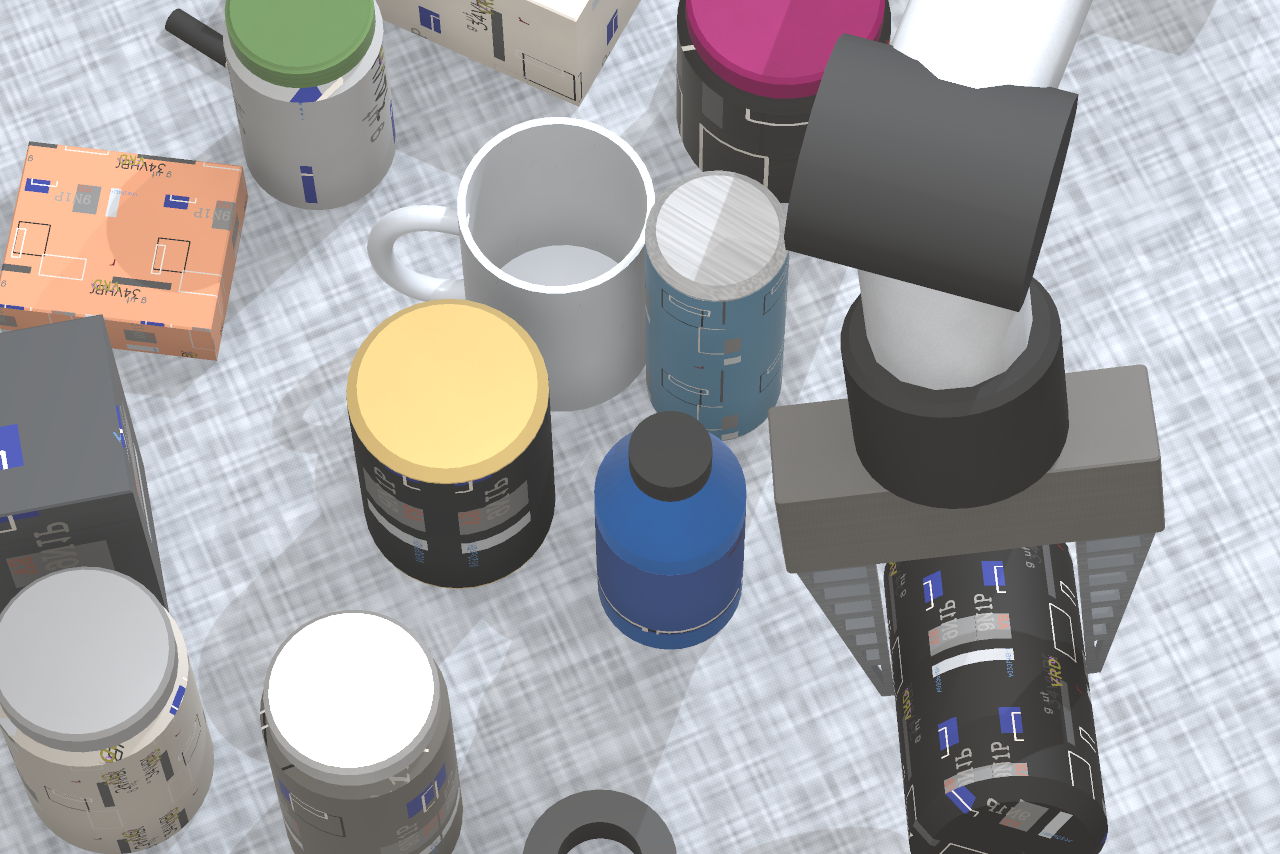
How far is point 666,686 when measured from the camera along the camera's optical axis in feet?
5.393

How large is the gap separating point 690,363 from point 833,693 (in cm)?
13.8

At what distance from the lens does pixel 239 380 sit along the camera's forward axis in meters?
1.697

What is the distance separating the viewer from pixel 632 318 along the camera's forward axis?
1.644m

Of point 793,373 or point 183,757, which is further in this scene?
point 793,373

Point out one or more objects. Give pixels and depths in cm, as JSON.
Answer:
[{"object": "jar", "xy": [102, 711], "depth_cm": 151.0}, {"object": "bottle", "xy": [670, 532], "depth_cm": 156.2}]

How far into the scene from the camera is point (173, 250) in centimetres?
168.9

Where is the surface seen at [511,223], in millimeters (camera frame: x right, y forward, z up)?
(-50, 1686, 79)

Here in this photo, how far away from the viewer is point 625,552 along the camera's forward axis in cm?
157.6

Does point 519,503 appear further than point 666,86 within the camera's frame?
No

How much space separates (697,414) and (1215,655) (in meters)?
0.218

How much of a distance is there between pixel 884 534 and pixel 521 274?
1.146 ft

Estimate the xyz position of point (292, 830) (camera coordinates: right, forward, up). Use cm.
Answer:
(-12.7, 157.5, -14.7)

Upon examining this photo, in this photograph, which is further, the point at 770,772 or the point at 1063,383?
the point at 770,772

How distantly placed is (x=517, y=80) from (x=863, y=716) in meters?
0.305

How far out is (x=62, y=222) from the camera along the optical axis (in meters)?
1.695

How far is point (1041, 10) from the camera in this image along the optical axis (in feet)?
4.240

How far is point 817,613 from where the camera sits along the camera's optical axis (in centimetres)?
165.6
